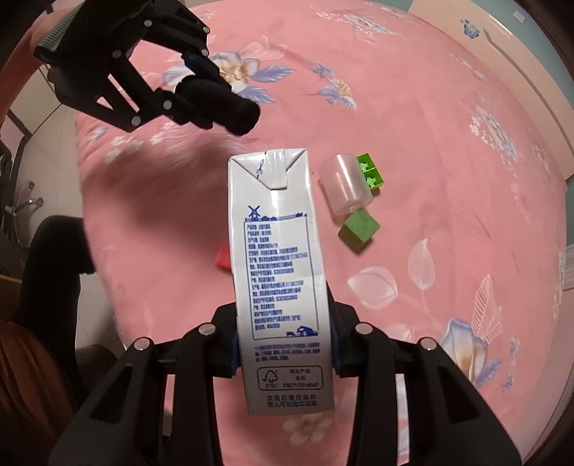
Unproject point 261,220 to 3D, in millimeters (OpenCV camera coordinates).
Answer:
(-9, -6, 87)

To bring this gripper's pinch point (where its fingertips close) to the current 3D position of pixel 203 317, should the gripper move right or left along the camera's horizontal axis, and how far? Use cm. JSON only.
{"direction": "left", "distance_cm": 7.3}

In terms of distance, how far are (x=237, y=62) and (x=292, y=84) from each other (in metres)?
0.133

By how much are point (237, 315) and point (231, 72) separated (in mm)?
394

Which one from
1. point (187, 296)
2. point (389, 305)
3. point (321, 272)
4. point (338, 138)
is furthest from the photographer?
point (338, 138)

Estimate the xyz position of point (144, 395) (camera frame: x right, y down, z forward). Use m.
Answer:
(-0.040, 0.046, 0.040)

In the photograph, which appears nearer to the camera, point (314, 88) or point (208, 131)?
point (208, 131)

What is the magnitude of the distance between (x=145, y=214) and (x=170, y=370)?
0.190 m

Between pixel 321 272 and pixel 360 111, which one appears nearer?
pixel 321 272

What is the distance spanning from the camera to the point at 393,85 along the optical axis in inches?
12.89

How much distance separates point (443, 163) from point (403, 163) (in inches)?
3.83

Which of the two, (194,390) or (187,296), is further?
(187,296)

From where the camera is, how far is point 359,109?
0.919 feet

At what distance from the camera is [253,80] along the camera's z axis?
0.965ft

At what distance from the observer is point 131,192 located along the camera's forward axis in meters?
0.207

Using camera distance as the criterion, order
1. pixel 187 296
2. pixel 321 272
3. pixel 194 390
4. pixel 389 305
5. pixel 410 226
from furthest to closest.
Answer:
pixel 410 226 > pixel 389 305 > pixel 187 296 > pixel 321 272 > pixel 194 390

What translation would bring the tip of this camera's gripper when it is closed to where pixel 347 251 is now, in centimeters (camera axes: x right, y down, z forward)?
(6.4, -1.9, 9.5)

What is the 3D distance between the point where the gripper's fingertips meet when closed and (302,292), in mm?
51

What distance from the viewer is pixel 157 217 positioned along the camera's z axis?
0.202m

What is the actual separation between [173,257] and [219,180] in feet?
0.317

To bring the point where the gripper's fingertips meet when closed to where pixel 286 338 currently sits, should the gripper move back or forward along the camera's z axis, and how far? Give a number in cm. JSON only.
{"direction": "back", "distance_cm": 5.3}

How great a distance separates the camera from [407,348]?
0.217ft

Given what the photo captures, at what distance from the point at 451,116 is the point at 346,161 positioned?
1.252 feet

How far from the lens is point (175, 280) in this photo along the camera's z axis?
0.600 ft

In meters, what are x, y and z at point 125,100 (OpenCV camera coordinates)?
(-0.105, -0.089, 0.095)

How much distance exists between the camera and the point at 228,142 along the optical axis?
24.8 centimetres

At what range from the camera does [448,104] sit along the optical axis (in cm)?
34.9
